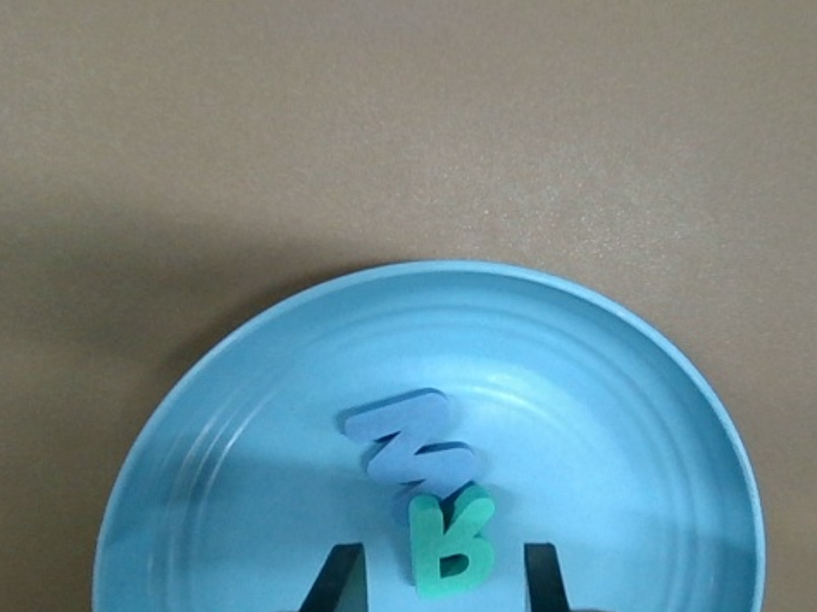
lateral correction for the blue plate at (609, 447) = Right
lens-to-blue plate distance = 21 centimetres
